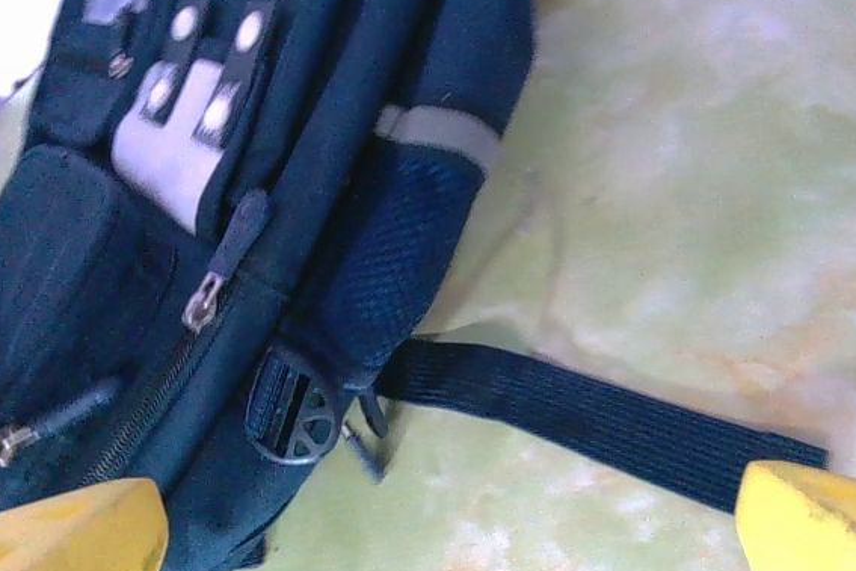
[request] How far do I need to slide sideways to line up with the strap? Answer in centimeters. Positive means left.
[reply] -5.0
[request] Estimate how far from the lens the strap is. Answer in centimeters.
[reply] 18.7
